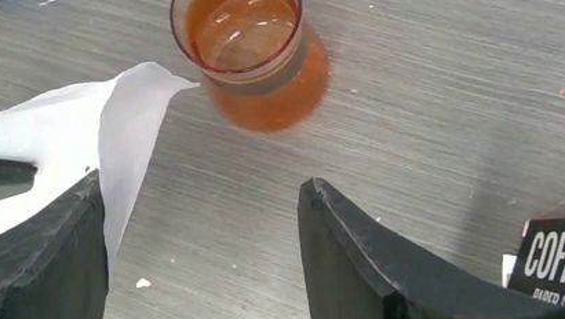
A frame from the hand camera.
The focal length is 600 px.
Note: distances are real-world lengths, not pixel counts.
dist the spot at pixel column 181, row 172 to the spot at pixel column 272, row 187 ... 68 millimetres
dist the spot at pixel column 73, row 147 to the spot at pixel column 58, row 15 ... 338 millimetres
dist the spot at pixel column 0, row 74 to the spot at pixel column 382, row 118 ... 305 millimetres
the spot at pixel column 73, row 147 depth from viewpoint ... 171 millimetres
